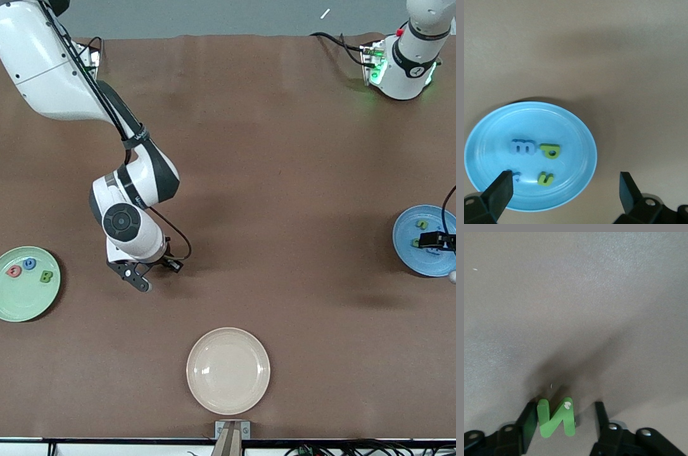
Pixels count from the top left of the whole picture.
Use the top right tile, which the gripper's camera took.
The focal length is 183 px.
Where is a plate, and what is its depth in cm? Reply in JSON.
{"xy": [482, 139], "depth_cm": 27.4}
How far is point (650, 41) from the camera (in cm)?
27.1
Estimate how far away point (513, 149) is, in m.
0.29
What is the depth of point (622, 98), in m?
0.29
